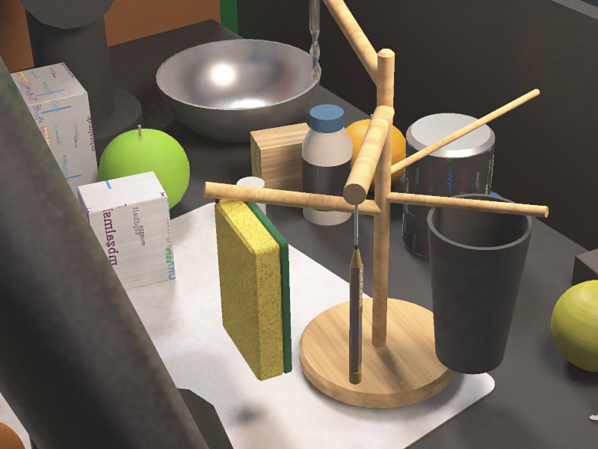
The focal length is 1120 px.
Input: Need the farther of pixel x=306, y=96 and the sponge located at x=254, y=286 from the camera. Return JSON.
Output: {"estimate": "pixel x=306, y=96"}
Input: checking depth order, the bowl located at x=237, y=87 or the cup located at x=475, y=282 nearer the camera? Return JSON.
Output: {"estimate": "cup"}
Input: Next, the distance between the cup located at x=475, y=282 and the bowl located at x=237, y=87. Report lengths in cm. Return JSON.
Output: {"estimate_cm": 56.0}
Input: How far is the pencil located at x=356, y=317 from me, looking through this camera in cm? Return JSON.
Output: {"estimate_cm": 66.8}
